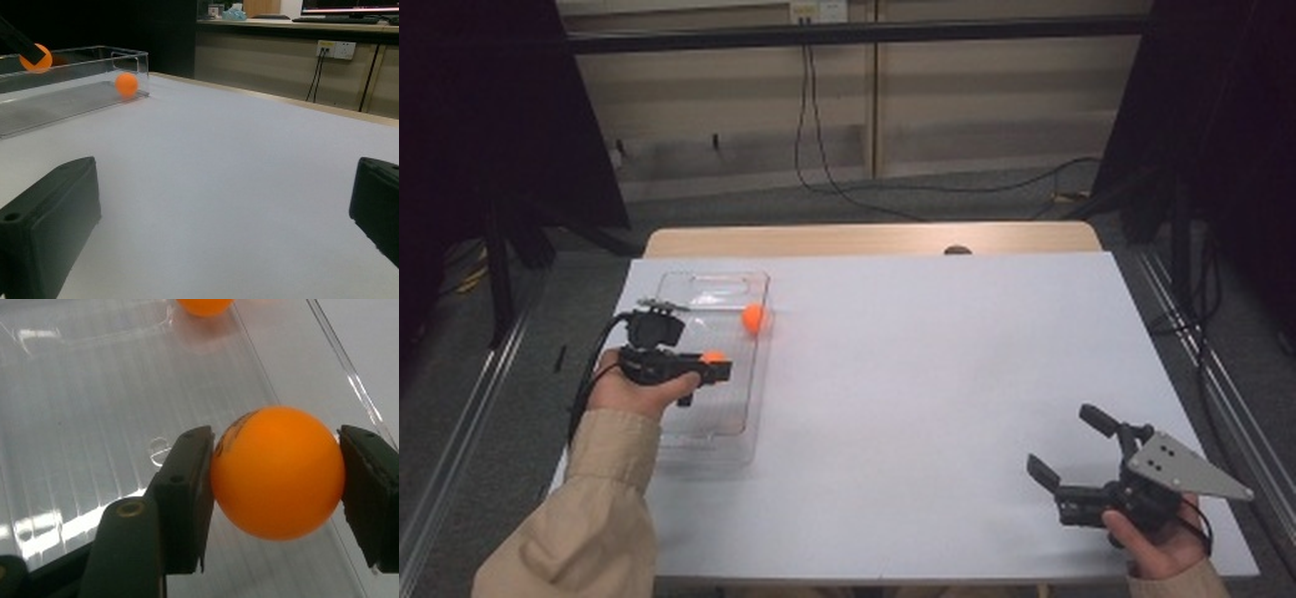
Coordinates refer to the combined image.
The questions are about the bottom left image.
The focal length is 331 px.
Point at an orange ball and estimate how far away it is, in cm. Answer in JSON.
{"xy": [276, 472], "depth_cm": 8.2}
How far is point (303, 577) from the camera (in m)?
0.174
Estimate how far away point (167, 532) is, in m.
0.075
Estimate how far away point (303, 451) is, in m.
0.084
